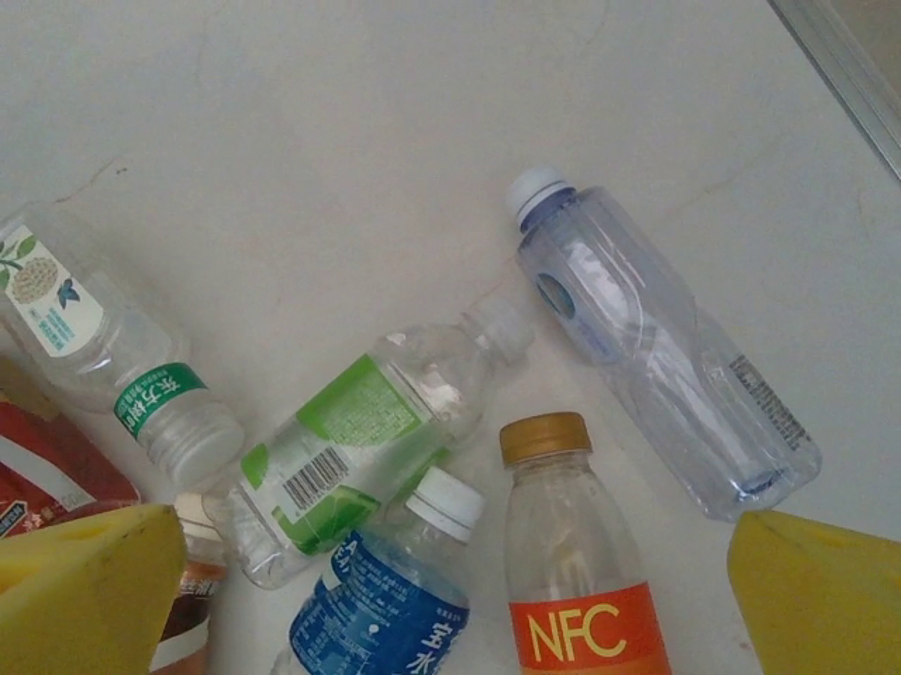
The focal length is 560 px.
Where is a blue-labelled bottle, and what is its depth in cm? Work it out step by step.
Location: (736, 449)
Edges: (523, 174), (778, 501)
Span in pixels = √((778 − 523)² + (501 − 174)²) = 415 px
Actual span ≈ 17.9 cm
Depth = focal length × actual span ÷ span in pixels = 560 × 17.9 ÷ 415 = 24.2 cm
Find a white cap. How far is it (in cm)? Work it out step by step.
Location: (445, 502)
Edges: (418, 485), (476, 522)
Span in pixels = √((476 − 418)² + (522 − 485)²) = 69 px
Actual span ≈ 2.9 cm
Depth = focal length × actual span ÷ span in pixels = 560 × 2.9 ÷ 69 = 23.5 cm
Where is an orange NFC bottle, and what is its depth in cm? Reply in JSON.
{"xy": [583, 615], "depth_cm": 20.2}
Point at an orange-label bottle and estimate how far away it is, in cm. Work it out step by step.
Location: (606, 633)
Edges: (517, 649), (659, 628)
Span in pixels = √((659 − 517)² + (649 − 628)²) = 144 px
Actual span ≈ 5.5 cm
Depth = focal length × actual span ÷ span in pixels = 560 × 5.5 ÷ 144 = 21.4 cm
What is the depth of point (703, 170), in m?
0.305
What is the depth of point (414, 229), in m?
0.312
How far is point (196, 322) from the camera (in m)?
0.311
